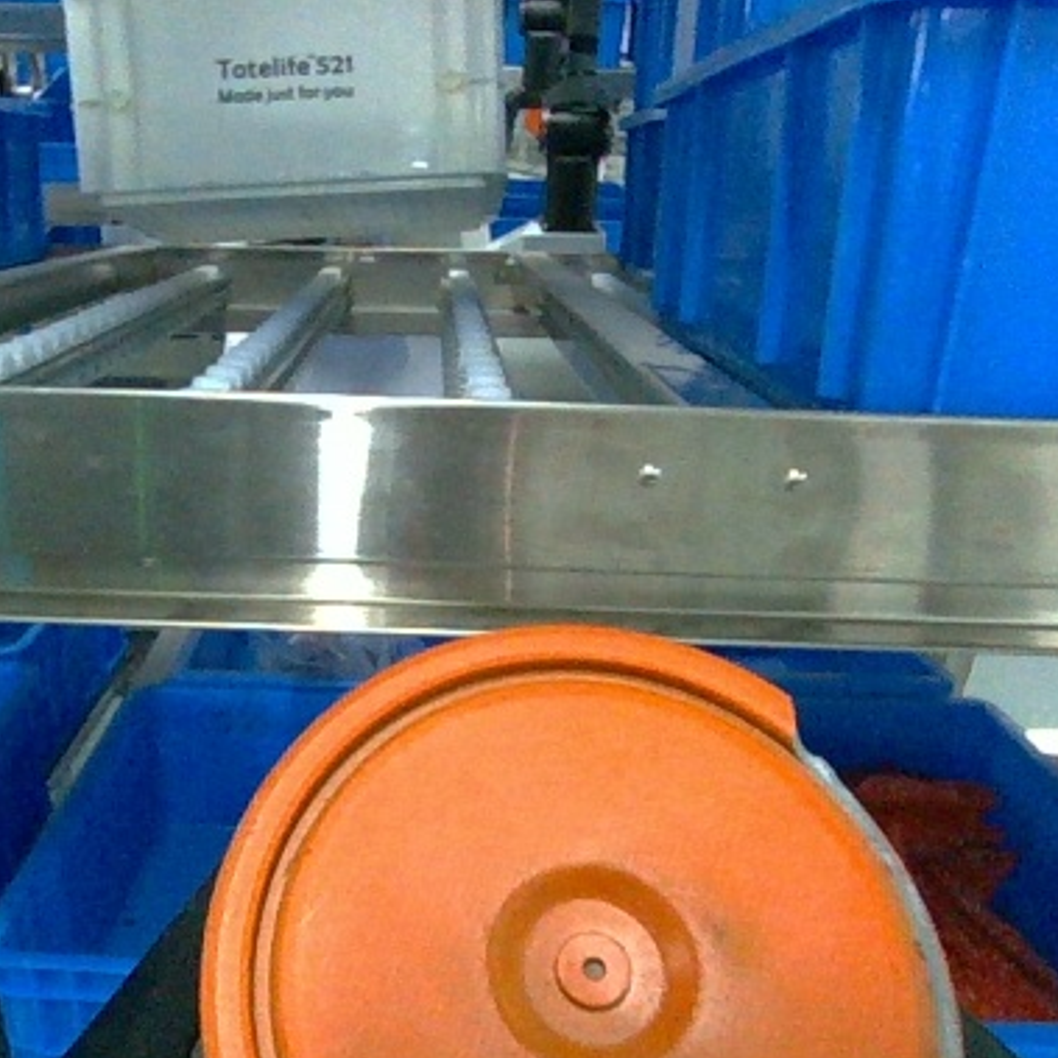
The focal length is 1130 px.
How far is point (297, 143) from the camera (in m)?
1.003
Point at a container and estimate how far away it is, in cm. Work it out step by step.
Position in the image: (322, 99)
Edges: (78, 87), (497, 82)
Size in the image = sqrt((497 - 78)^2 + (87 - 82)^2) = 419 px
Real size ≈ 36.8 cm
Depth = focal length * real size / size in the image = 1130 * 36.8 / 419 = 99.2 cm
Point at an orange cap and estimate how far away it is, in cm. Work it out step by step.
Position in the image: (570, 992)
Edges: (207, 949), (919, 949)
Size in the image = 919 - 207 = 712 px
Real size ≈ 4.2 cm
Depth = focal length * real size / size in the image = 1130 * 4.2 / 712 = 6.7 cm
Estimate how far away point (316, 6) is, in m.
0.961
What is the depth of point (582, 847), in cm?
6.7
